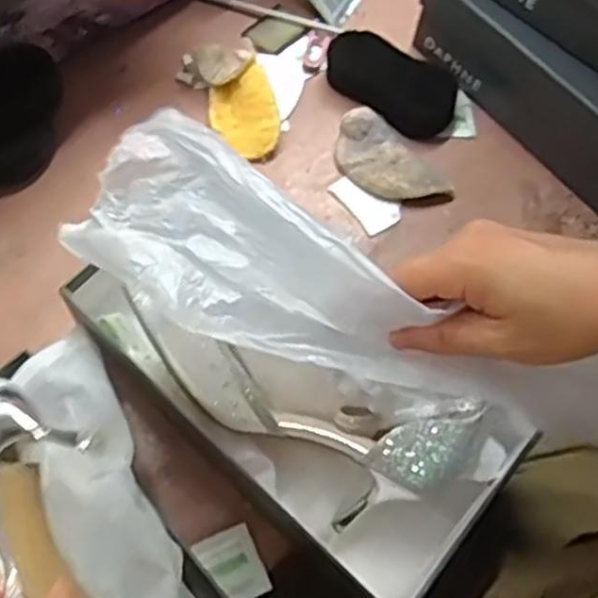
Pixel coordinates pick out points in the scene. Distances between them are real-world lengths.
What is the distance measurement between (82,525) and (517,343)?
0.941 feet

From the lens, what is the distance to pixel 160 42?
70.9 centimetres

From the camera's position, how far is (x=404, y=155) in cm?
66.2

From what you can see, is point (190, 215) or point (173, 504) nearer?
point (190, 215)

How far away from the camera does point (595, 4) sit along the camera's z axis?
56.6 centimetres

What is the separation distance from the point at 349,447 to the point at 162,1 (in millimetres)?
467

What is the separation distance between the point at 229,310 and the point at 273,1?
1.550ft

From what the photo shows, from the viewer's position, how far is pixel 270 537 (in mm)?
541

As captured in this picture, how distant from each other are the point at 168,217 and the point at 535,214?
0.375m

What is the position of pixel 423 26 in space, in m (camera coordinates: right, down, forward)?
(0.119, -0.260, 0.699)

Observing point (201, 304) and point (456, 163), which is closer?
point (201, 304)

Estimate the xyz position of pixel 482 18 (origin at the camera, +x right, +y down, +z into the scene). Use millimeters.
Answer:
(157, -242, 636)

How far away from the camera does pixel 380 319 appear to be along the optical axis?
1.267 ft

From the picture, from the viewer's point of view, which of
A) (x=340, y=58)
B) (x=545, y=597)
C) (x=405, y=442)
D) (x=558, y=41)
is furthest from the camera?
(x=340, y=58)

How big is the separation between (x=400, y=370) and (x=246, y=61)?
0.378 metres

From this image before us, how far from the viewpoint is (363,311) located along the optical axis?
38.5cm

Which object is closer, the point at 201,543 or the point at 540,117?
the point at 201,543

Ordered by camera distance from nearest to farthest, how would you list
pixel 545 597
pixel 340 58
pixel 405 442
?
pixel 545 597 < pixel 405 442 < pixel 340 58

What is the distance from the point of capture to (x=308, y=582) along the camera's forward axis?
576 millimetres

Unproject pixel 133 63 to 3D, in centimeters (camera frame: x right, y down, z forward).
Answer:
(-16.1, -23.0, 69.2)

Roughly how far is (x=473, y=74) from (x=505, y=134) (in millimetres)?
62

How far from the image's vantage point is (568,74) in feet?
2.003

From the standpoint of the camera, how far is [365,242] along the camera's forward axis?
645 mm
